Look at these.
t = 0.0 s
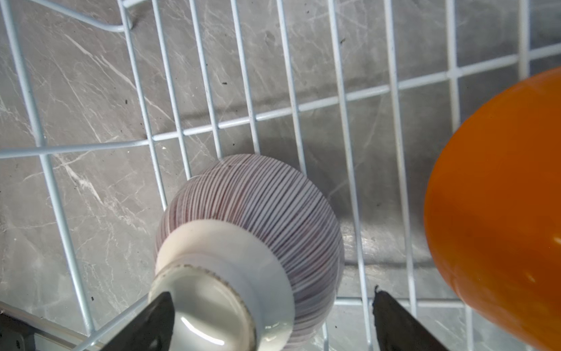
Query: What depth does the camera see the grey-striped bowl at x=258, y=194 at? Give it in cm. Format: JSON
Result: {"answer_cm": 10.6}
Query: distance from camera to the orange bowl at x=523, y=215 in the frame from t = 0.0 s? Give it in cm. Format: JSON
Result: {"answer_cm": 7.6}
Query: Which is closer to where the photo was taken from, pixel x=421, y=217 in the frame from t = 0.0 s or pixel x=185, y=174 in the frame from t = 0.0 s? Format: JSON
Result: {"answer": "pixel x=421, y=217 in the frame from t = 0.0 s"}
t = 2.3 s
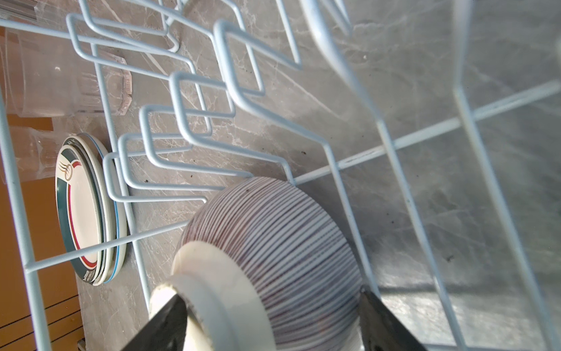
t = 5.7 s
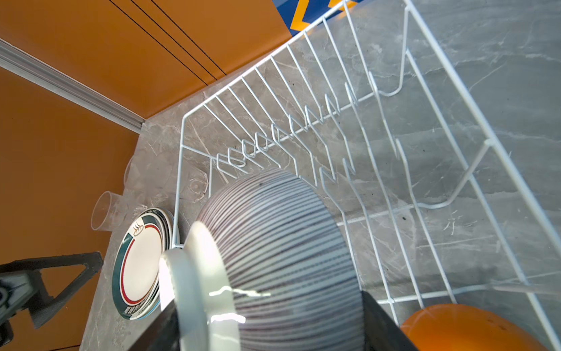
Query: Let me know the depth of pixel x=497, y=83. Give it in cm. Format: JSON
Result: {"answer_cm": 25.6}
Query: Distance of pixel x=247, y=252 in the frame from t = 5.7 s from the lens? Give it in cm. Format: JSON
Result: {"answer_cm": 8.4}
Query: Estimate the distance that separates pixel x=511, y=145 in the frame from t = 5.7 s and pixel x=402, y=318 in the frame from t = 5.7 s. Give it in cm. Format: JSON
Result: {"answer_cm": 19.6}
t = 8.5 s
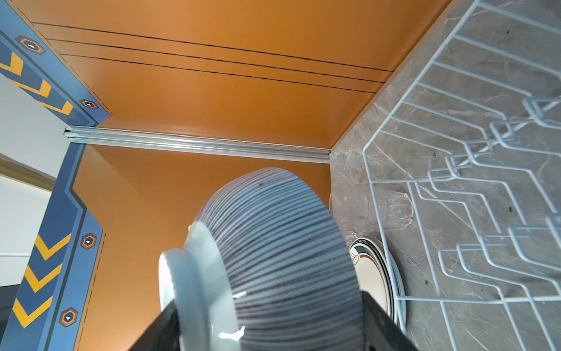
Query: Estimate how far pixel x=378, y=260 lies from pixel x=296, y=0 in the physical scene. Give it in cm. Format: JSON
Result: {"answer_cm": 46.7}
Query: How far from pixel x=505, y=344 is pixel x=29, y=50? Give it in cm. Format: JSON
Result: {"answer_cm": 94.3}
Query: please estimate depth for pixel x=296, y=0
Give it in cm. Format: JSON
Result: {"answer_cm": 38.7}
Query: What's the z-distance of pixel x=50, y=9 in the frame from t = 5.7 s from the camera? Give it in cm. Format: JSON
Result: {"answer_cm": 44.9}
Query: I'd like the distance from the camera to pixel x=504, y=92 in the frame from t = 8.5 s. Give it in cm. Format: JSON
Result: {"answer_cm": 27.8}
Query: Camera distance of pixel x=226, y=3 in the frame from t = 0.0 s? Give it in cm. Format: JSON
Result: {"answer_cm": 14.9}
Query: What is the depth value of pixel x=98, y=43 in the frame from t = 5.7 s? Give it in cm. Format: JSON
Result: {"answer_cm": 52.1}
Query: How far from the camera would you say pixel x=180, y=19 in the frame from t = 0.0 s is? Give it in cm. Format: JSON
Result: {"answer_cm": 15.8}
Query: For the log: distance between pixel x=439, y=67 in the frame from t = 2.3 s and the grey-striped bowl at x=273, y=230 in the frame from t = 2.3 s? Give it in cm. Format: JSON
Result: {"answer_cm": 10.1}
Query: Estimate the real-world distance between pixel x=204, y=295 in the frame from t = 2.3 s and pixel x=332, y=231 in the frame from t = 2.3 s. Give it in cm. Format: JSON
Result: {"answer_cm": 5.8}
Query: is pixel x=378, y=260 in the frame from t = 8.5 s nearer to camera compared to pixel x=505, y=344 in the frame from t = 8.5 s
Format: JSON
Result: {"answer": false}
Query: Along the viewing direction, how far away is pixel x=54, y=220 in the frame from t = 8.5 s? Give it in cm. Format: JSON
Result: {"answer_cm": 69.0}
